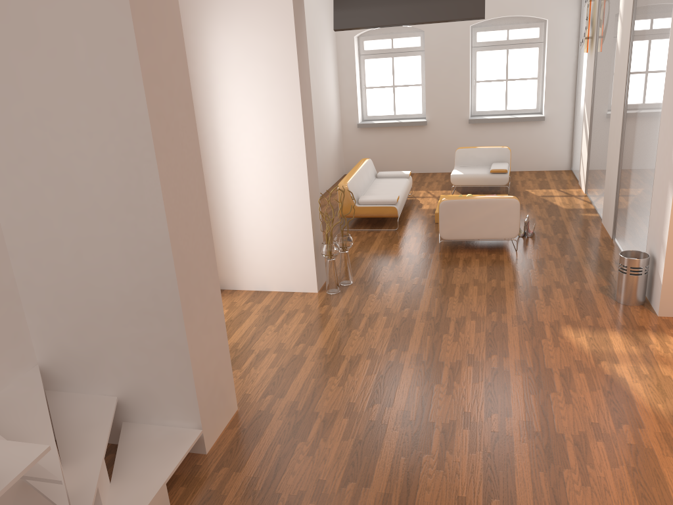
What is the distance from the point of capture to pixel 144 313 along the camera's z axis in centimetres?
346

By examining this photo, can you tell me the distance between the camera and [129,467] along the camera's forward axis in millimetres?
3359

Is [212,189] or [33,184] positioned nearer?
[33,184]

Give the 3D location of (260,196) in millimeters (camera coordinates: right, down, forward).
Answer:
(-765, -566, 5872)

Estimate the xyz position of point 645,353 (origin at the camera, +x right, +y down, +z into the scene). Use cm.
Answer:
(238, 78, 450)

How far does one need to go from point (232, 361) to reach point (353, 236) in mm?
3382

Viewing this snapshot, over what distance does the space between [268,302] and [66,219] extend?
2.79 metres

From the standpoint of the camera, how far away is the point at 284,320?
18.1 feet

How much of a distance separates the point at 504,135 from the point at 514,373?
7338 mm

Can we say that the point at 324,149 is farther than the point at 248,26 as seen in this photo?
Yes

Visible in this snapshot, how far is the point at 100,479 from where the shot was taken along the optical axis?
3054 mm

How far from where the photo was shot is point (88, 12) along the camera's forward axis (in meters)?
2.91

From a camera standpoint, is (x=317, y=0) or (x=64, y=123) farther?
(x=317, y=0)

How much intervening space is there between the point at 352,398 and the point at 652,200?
3.34 metres

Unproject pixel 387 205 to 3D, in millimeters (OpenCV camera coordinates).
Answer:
(688, -635, 7871)

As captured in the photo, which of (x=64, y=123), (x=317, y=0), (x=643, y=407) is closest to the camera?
(x=64, y=123)

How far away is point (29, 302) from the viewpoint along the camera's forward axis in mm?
3647

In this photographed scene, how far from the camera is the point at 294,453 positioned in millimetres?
3665

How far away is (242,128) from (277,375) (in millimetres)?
2485

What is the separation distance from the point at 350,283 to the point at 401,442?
8.81 feet

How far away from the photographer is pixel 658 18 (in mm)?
5259

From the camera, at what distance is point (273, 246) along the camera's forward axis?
6.03m

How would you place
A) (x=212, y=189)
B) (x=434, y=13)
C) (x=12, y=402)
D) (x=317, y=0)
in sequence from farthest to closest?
1. (x=317, y=0)
2. (x=212, y=189)
3. (x=434, y=13)
4. (x=12, y=402)
